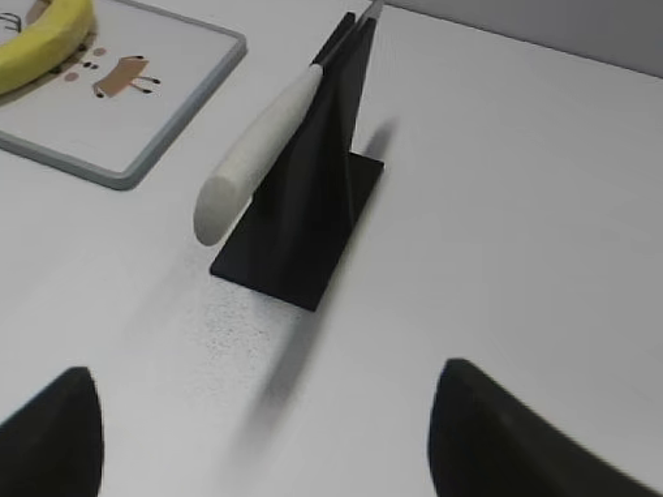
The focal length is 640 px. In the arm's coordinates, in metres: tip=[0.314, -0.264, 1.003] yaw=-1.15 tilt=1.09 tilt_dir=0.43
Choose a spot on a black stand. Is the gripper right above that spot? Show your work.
Black stand: pixel (304, 208)
Where the gripper would land: below the image
Gap right in the image: about 0.025 m
Gap up in the image: about 0.237 m
Image right, in the arm's axes = (cos(yaw), sin(yaw)) = (cos(-1.15), sin(-1.15)) = (0.408, -0.913)
Image up, in the arm's axes = (-sin(yaw), cos(yaw)) = (0.913, 0.408)
Move = gap right * image right + gap up * image up = 0.025 * (0.408, -0.913) + 0.237 * (0.913, 0.408) = (0.227, 0.074) m
Target = tip + move = (0.314, -0.264) + (0.227, 0.074) = (0.541, -0.190) m
Length of the move = sqrt(0.227^2 + 0.074^2) = 0.239 m
Lined up (within 0.02 m)? 0.239 >= 0.02, so no
